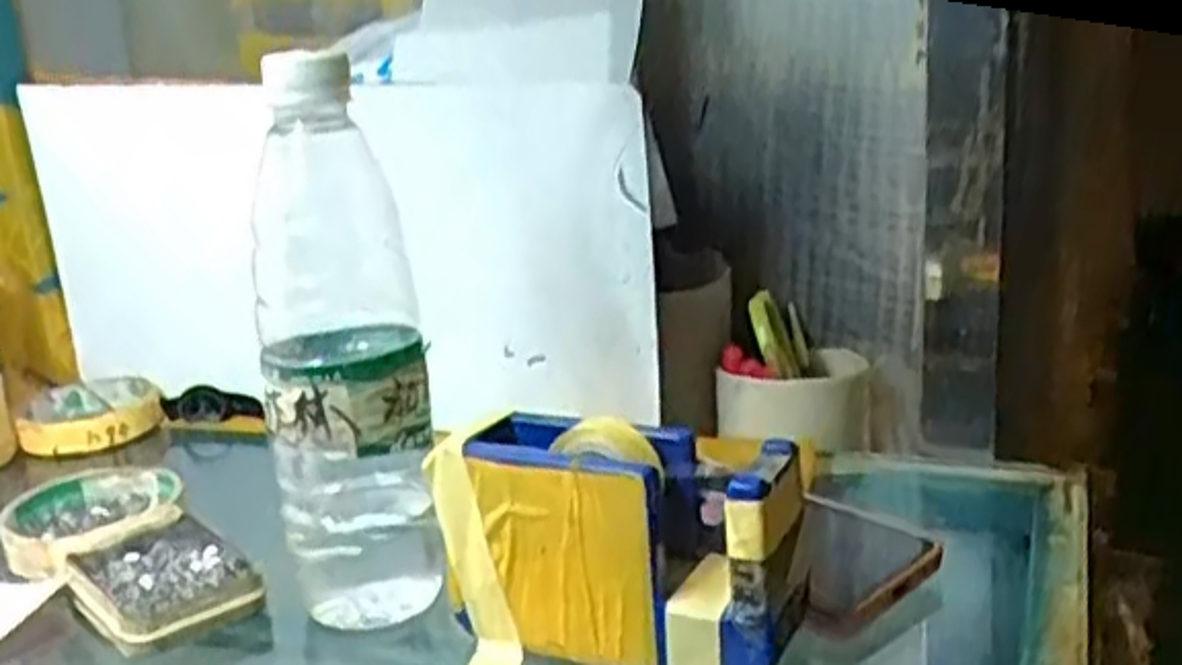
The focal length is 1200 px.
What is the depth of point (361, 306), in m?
0.45
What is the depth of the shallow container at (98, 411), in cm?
76.3
